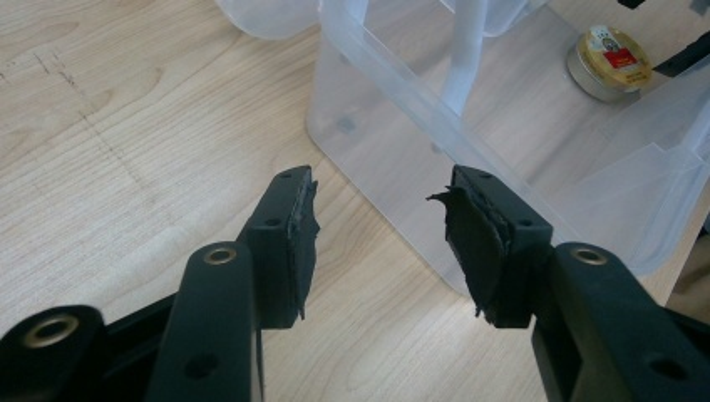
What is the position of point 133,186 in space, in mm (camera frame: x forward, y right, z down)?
(207, -127, -8)

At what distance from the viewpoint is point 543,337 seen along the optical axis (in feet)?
0.243

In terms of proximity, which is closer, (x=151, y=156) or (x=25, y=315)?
(x=25, y=315)

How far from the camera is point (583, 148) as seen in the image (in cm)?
30.4

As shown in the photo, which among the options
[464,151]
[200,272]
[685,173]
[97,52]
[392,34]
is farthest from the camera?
[392,34]

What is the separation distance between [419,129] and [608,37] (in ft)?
0.922

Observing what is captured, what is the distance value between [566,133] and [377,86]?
227 mm

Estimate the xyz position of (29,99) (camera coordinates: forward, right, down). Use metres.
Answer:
(0.213, -0.192, -0.060)

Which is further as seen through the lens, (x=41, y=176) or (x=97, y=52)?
(x=97, y=52)

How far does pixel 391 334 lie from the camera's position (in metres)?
0.209

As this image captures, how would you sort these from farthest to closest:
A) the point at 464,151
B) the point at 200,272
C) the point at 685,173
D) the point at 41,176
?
the point at 41,176
the point at 685,173
the point at 464,151
the point at 200,272

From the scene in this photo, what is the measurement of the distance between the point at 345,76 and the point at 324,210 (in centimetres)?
8.4

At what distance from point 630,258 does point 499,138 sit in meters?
0.153

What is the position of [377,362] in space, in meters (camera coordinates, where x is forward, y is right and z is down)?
(0.201, 0.012, 0.089)

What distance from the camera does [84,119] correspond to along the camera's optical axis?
21.5 cm

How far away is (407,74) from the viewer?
14.7 centimetres

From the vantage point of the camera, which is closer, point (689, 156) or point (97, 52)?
point (689, 156)

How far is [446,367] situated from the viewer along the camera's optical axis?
20.8cm

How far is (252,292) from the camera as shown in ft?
0.212

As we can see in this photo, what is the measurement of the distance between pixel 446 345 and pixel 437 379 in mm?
19

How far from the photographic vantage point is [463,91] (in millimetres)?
145

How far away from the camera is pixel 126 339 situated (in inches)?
2.53

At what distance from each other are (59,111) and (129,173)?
0.058 meters
